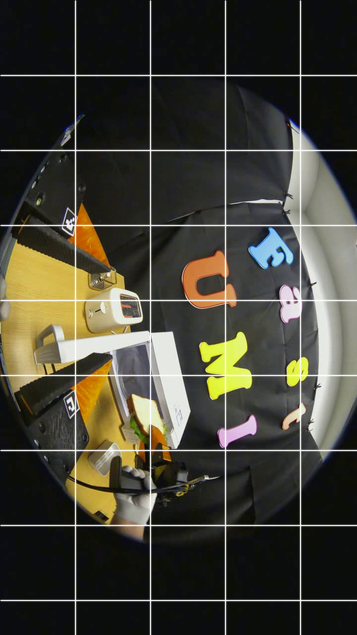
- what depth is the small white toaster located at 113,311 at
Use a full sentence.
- From the lens, the small white toaster located at 113,311 is about 429 mm away.
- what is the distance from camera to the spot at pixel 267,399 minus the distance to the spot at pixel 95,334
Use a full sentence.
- The offset in depth of the spot at pixel 267,399 relative to the spot at pixel 95,334 is 211 mm.
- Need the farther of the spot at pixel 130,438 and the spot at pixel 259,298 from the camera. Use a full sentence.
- As for the spot at pixel 130,438 and the spot at pixel 259,298, the farther away is the spot at pixel 259,298.
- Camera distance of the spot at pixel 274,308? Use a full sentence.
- The distance between the lens and the spot at pixel 274,308 is 727 mm.
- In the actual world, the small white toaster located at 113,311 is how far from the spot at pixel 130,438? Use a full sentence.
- The spot at pixel 130,438 lies at a distance from the small white toaster located at 113,311 of about 475 mm.
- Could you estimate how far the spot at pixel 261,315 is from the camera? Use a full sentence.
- Looking through the camera, the spot at pixel 261,315 is about 749 mm away.
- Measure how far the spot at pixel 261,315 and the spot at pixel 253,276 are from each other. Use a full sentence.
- Measured in 3D, the distance from the spot at pixel 261,315 to the spot at pixel 253,276 is 215 mm.
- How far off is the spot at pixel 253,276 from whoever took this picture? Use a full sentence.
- The spot at pixel 253,276 has a depth from the camera of 746 mm.
